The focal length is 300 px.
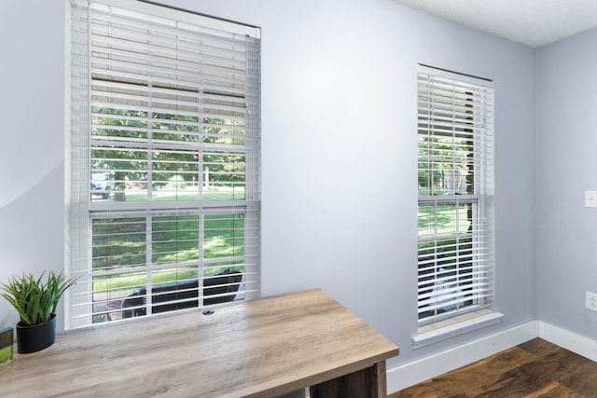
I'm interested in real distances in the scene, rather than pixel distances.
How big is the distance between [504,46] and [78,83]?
2996 mm

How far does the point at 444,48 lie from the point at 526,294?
2183 mm

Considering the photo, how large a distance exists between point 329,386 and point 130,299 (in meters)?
1.06

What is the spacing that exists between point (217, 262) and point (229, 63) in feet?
3.46

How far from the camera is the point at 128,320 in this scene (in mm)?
1392

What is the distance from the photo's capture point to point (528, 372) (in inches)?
83.2

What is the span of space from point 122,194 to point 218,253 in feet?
1.81

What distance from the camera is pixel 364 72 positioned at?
6.06 ft

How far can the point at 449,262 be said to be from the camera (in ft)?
7.54

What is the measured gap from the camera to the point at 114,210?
1384 mm

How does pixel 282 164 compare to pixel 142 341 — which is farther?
pixel 282 164

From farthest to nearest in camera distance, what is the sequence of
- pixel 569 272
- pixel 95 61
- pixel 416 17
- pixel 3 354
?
pixel 569 272
pixel 416 17
pixel 95 61
pixel 3 354

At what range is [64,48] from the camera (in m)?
1.25

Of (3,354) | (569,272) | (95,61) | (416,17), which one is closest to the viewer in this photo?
(3,354)

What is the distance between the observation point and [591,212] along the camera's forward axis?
7.54 ft

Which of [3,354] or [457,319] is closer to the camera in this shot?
[3,354]

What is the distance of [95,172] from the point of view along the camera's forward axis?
53.9 inches

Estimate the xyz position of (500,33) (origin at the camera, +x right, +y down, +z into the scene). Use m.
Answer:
(1.60, -1.31, 2.34)

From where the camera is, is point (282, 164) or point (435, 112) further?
point (435, 112)

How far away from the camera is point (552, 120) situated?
252 centimetres

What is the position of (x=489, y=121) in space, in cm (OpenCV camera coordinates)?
(155, -63, 240)

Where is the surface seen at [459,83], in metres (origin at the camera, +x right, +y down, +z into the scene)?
(1.22, -0.88, 2.25)

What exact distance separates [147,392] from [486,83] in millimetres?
2856
